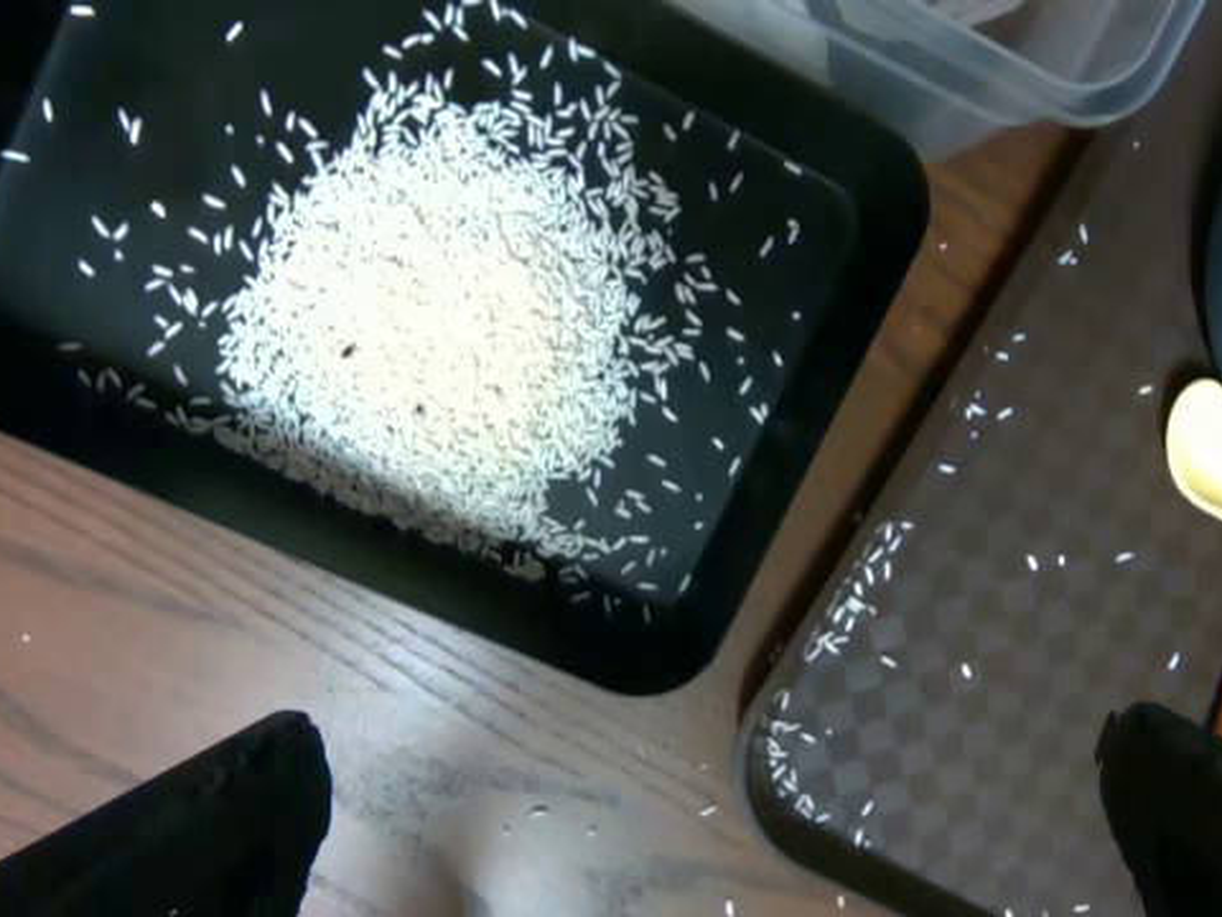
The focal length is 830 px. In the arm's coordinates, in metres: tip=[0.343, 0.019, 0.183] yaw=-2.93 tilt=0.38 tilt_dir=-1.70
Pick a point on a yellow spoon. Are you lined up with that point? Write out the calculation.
Yellow spoon: pixel (1215, 459)
Spot straight below the gripper: (633, 504)
Gap right in the picture ≈ 0.206 m
Gap up in the picture ≈ 0.015 m
Picture right, in the arm's axes = (cos(yaw), sin(yaw)) = (cos(-2.93), sin(-2.93)) = (-0.978, -0.210)
Picture up, in the arm's axes = (-sin(yaw), cos(yaw)) = (0.210, -0.978)
Move = gap right × picture right + gap up × picture up = 0.206 × (-0.978, -0.210) + 0.015 × (0.210, -0.978) = (-0.198, -0.058) m
Target = tip + move = (0.343, 0.019) + (-0.198, -0.058) = (0.145, -0.039) m
Distance to move = √((-0.198)² + (-0.058)²) = 0.206 m
Lined up (within 0.02 m)? 0.206 ≥ 0.02, so no
